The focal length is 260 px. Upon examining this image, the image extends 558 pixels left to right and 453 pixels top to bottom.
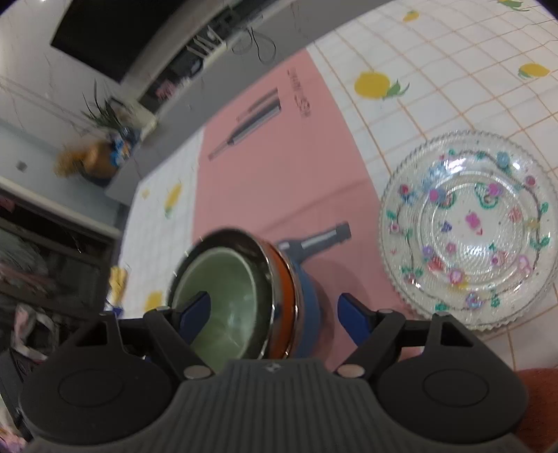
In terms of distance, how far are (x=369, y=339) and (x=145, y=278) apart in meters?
0.534

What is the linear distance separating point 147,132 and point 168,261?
155.9 cm

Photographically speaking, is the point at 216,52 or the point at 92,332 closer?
the point at 92,332

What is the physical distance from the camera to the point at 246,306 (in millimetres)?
214

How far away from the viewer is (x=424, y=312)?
0.153 m

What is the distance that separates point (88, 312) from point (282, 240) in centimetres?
249.7

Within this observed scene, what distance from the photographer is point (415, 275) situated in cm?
16.6

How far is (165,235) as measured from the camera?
50.1cm

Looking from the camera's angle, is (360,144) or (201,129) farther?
(201,129)

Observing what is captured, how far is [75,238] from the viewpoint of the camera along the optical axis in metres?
2.203

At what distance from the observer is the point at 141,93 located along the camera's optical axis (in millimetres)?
1550

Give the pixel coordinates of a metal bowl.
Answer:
(282, 289)

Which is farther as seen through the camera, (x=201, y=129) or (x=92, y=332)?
(x=201, y=129)

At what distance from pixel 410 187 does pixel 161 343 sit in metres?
0.200

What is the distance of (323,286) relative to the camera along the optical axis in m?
0.237

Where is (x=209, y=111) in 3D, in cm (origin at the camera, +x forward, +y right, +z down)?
(152.5, -42.7, -80.1)

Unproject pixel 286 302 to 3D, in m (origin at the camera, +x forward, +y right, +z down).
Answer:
(0.157, 0.007, 0.041)

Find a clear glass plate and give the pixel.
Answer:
(467,226)

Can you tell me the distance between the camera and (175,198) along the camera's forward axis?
0.529 meters
